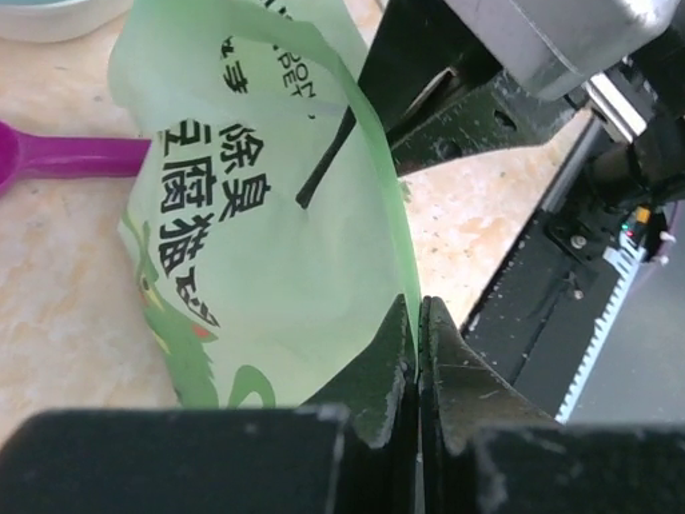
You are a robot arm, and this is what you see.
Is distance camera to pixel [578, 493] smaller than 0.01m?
no
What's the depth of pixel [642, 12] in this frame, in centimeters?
roughly 7.2cm
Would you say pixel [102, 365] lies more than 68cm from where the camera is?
no
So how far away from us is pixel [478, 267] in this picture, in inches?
roughly 20.3in
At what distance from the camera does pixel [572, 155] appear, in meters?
roughly 0.581m
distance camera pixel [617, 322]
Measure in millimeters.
roughly 555mm
